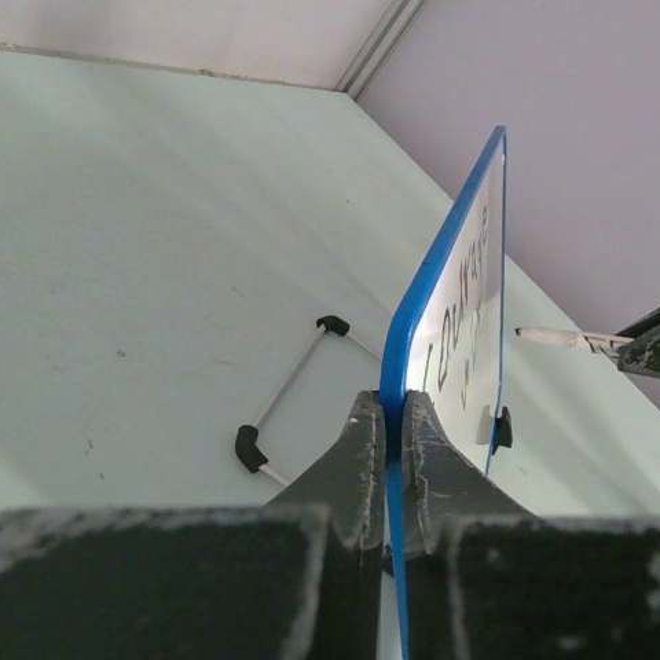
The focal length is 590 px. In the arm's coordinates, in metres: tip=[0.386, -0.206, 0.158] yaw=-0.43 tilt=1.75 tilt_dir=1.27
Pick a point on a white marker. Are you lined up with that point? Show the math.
White marker: pixel (605, 344)
Where the gripper would land, going straight down: (156, 653)
Error right in the image ≈ 0.132 m
Error up in the image ≈ 0.129 m
Image right, in the arm's axes = (cos(yaw), sin(yaw)) = (cos(-0.43), sin(-0.43)) = (0.909, -0.417)
Image up, in the arm's axes = (-sin(yaw), cos(yaw)) = (0.417, 0.909)
Move = error right × image right + error up × image up = 0.132 × (0.909, -0.417) + 0.129 × (0.417, 0.909) = (0.174, 0.062) m
New position = tip + move = (0.386, -0.206) + (0.174, 0.062) = (0.560, -0.144) m
Distance to move = √(0.174² + 0.062²) = 0.185 m
Lined up (within 0.02 m)? 0.185 ≥ 0.02, so no
